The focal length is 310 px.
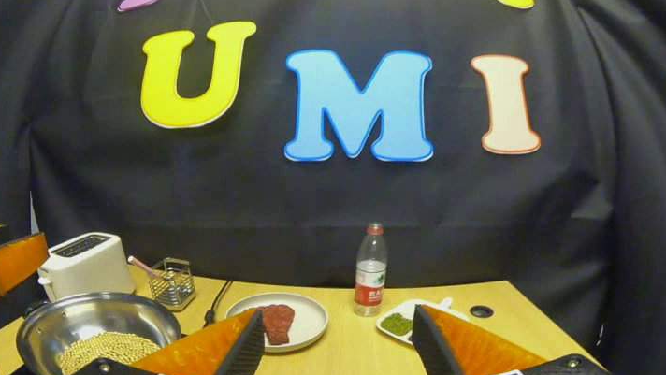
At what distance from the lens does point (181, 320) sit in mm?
507

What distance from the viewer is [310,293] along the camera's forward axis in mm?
684

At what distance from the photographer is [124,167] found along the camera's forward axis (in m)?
0.68

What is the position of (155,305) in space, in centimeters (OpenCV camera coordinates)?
(-28.2, 21.2, 38.6)

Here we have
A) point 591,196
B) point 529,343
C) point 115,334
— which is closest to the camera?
point 115,334

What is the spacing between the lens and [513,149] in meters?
0.65

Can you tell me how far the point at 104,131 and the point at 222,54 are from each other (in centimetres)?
41.6

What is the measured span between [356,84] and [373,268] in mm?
463

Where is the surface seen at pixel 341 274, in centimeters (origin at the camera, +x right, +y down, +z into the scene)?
(2.2, 24.2, 71.2)

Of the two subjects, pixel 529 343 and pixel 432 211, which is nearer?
pixel 529 343

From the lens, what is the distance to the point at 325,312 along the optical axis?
557 mm

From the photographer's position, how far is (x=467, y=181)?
0.67 m

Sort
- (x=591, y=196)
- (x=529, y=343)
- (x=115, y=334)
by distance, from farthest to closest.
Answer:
(x=591, y=196), (x=529, y=343), (x=115, y=334)

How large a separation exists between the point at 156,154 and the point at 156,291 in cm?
38.7

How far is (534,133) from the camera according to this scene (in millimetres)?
638

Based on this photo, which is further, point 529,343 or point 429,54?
point 429,54

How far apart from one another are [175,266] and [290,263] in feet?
1.07

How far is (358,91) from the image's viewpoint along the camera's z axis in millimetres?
662

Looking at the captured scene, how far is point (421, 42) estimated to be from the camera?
2.115 feet

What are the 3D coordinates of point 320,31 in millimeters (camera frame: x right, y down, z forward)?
(-31, -437, 653)

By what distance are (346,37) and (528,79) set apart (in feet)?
1.62

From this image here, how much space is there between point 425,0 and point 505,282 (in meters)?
0.88

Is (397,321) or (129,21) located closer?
(397,321)
